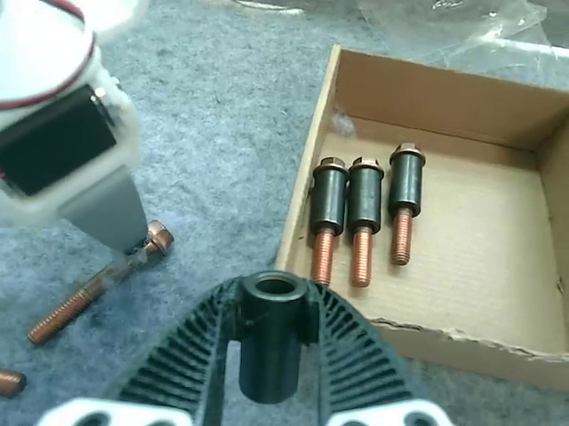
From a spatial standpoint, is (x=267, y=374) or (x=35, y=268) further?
(x=35, y=268)

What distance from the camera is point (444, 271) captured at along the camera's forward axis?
0.688 feet

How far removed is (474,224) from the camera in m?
0.23

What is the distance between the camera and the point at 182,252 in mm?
205

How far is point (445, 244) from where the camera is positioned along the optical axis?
218 mm

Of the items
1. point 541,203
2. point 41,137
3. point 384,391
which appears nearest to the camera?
point 384,391

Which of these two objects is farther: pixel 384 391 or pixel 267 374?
pixel 267 374

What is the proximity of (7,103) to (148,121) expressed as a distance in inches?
6.26

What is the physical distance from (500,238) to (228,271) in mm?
150

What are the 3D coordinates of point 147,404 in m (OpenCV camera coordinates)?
(-0.027, 0.036, 0.075)

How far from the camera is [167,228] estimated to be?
0.21m

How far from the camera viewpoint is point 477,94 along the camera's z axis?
23.4 centimetres

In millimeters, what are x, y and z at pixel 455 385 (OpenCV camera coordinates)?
(72, 78, 181)

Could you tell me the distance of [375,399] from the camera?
0.08 m

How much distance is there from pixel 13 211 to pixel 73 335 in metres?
0.09

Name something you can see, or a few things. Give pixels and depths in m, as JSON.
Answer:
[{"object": "cardboard box", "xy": [427, 84], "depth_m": 0.235}, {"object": "sleeve", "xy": [268, 337], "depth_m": 0.106}]

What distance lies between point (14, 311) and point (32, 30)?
137mm

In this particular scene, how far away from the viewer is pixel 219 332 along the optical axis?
96mm
